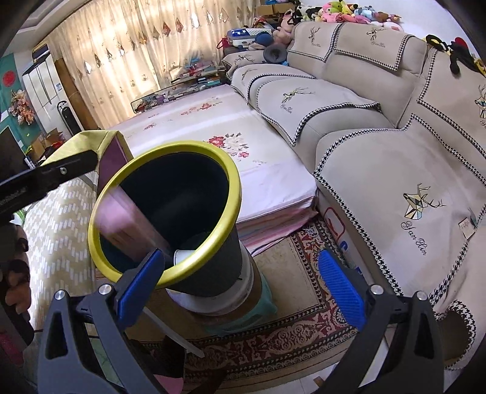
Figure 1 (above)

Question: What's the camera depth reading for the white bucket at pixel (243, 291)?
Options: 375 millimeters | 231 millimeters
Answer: 375 millimeters

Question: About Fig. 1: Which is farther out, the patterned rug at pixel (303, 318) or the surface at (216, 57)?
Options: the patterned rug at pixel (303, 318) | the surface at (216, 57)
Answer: the surface at (216, 57)

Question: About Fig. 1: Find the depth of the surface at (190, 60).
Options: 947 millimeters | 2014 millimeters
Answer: 2014 millimeters

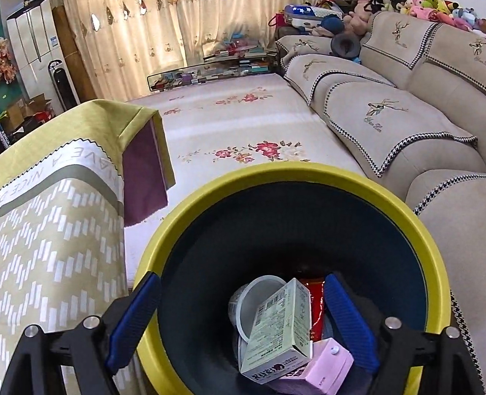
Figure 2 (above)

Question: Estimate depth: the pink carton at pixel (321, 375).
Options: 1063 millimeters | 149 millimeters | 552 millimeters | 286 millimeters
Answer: 149 millimeters

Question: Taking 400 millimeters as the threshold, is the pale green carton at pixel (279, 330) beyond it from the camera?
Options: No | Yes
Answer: No

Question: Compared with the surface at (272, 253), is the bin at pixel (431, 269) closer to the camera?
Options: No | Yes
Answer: Yes

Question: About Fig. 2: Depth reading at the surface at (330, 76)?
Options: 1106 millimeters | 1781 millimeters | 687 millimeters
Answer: 1106 millimeters

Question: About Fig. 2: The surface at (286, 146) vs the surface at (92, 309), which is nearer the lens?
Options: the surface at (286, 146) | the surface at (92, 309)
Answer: the surface at (92, 309)

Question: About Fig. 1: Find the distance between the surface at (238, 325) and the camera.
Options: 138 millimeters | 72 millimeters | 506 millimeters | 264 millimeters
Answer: 506 millimeters

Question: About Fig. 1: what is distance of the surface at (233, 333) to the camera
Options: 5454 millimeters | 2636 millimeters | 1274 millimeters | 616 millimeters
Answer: 616 millimeters

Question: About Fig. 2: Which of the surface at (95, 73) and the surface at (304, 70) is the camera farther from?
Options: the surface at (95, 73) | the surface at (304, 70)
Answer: the surface at (95, 73)

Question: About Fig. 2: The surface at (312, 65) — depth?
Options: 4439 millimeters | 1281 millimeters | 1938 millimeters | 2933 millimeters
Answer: 1281 millimeters

